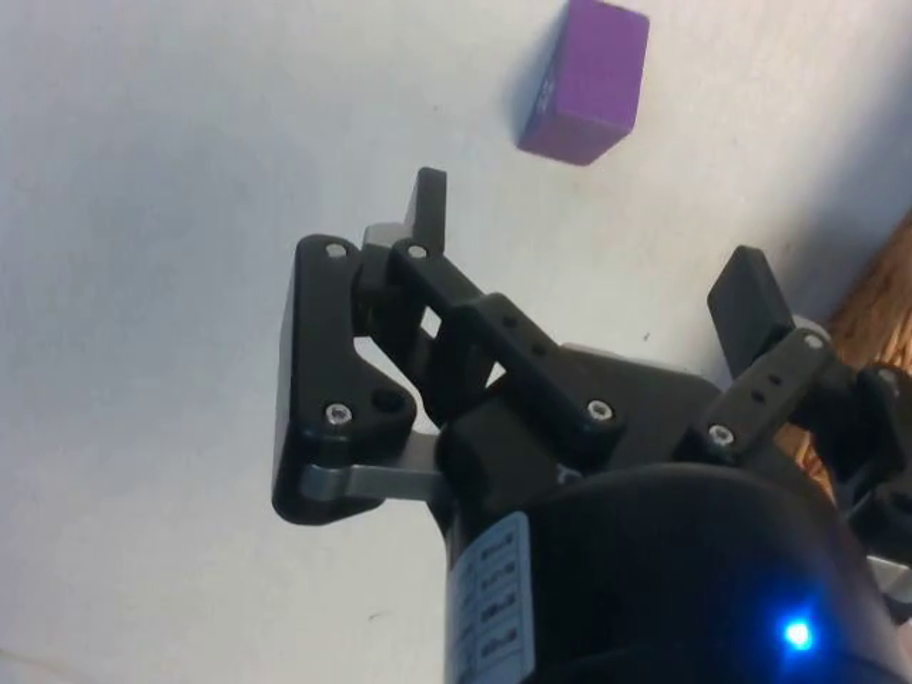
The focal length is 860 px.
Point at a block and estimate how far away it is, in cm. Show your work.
Pixel: (582, 77)
Edge pixels: (547, 68), (638, 102)
Apparent size = sqrt((638 - 547)^2 + (102 - 68)^2) = 97 px
True size ≈ 3.4 cm
Distance = focal length * true size / apparent size = 860 * 3.4 / 97 = 30.1 cm
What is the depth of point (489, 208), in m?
0.349
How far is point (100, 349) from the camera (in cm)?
38.7
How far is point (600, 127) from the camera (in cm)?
29.5
